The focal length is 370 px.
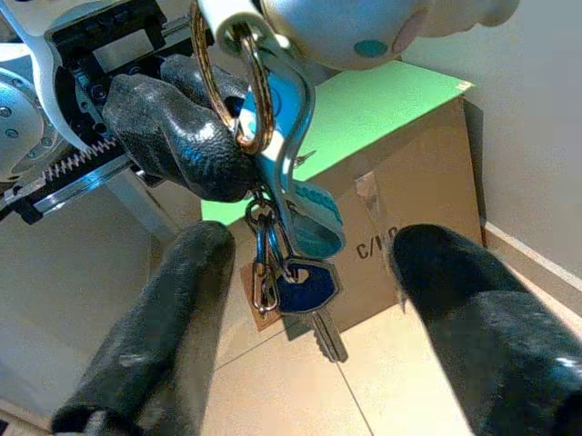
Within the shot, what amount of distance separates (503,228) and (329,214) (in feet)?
3.065

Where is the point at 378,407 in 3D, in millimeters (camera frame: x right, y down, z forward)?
(209, 449, 842)

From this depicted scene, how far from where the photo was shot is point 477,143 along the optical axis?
2.636 ft

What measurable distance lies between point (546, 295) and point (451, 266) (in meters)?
0.962

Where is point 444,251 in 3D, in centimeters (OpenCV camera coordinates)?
(3.5, 0.8, 8.1)

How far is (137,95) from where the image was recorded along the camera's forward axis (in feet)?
0.321

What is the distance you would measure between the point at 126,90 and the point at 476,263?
3.95 inches

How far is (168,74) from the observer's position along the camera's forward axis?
0.125 m

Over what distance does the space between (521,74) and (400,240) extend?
2.215ft

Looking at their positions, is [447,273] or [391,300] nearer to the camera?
[447,273]

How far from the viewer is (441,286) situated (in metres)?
0.076

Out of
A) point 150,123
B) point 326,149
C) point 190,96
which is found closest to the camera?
point 150,123

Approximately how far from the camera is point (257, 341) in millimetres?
1166

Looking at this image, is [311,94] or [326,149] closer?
[311,94]

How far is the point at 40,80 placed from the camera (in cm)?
14.5

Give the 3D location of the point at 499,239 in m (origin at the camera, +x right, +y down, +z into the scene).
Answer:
(0.519, 0.061, 0.889)

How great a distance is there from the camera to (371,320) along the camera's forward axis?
3.295 feet

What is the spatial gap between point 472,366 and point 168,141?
7.8 cm

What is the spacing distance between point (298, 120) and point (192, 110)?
0.028m

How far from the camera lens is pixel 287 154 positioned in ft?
0.250

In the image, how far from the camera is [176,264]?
0.080 m

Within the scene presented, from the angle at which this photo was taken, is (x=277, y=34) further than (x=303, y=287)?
No

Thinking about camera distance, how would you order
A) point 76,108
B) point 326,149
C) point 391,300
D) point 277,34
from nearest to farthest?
point 277,34
point 76,108
point 326,149
point 391,300
